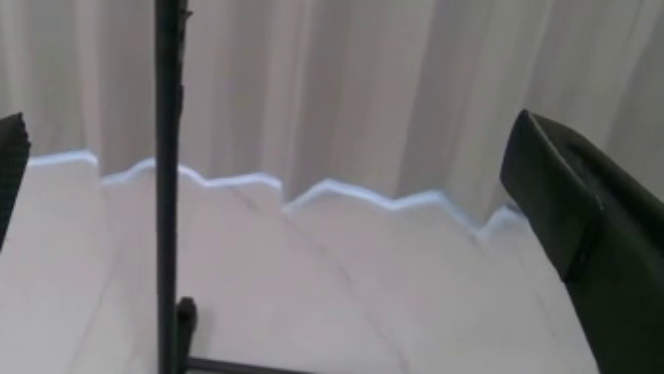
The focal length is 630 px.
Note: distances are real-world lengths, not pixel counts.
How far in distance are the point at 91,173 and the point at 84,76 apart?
0.730ft

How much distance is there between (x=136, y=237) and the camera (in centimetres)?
121.8

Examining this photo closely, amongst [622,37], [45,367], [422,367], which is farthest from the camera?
[622,37]

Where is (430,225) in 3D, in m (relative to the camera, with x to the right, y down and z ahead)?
(0.205, 0.082, 1.427)

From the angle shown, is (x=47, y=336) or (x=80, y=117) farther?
(x=80, y=117)

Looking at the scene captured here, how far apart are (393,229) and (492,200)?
0.217 metres

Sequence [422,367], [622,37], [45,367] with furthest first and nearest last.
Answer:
1. [622,37]
2. [422,367]
3. [45,367]

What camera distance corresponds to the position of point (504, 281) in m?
1.305

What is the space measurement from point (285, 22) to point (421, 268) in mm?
554

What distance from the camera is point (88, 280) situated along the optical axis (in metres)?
1.092

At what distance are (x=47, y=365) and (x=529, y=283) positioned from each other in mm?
905

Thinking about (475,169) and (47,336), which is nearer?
(47,336)

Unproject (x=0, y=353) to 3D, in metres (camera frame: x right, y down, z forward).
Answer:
(-0.511, 0.262, 0.918)

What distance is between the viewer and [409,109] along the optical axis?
1.338 m

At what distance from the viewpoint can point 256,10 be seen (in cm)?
123.3

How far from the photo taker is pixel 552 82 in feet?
4.308

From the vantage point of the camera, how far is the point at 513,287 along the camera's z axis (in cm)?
129.9

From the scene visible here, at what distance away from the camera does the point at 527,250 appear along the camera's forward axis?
1.400 meters

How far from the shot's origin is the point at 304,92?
4.265ft

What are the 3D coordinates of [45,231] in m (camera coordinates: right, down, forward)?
(-0.562, 0.091, 1.171)

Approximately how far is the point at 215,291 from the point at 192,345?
13.6cm

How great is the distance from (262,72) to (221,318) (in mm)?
525

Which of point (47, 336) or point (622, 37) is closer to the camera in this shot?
point (47, 336)
